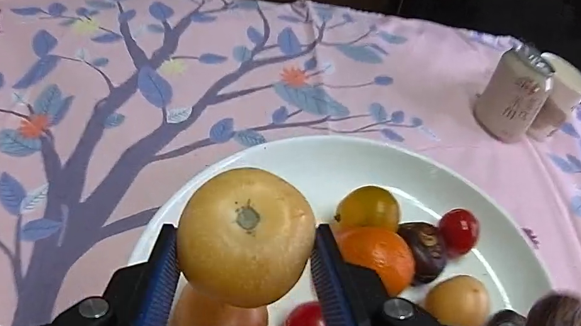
Input: The yellow fruit @ 244,232 is fixed in place. Closer to the camera or farther from it: which way does the white plate @ 325,167 have to go to reach it?
Output: closer
Input: Is the yellow fruit @ 244,232 wider than 70 mm in width? Return a boolean.
Output: false
